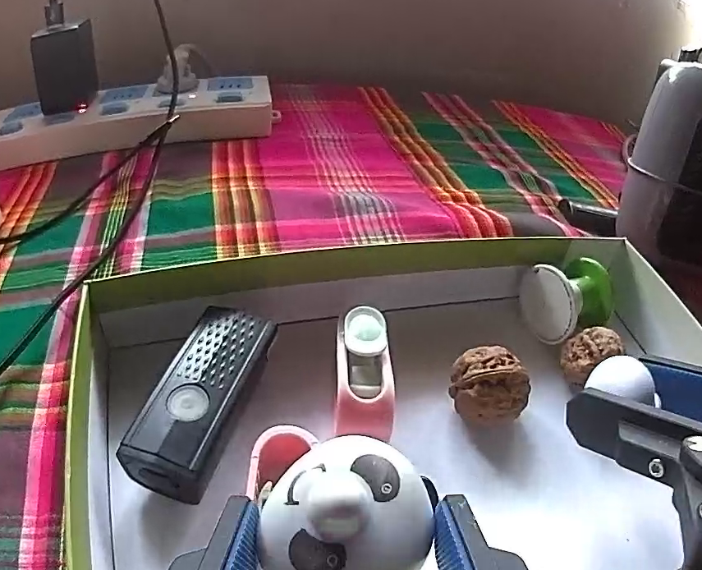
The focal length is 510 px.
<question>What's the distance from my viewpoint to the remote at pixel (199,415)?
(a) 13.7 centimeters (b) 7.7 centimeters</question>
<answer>(a) 13.7 centimeters</answer>
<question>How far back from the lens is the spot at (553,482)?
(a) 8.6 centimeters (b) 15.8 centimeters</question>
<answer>(b) 15.8 centimeters</answer>
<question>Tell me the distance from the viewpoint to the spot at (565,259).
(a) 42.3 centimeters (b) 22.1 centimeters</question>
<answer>(b) 22.1 centimeters</answer>
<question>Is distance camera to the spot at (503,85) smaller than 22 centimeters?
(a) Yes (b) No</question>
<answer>(b) No</answer>
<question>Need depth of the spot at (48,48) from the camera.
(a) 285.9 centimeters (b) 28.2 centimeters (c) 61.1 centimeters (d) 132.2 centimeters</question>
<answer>(b) 28.2 centimeters</answer>
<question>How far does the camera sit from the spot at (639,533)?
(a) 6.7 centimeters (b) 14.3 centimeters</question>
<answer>(b) 14.3 centimeters</answer>
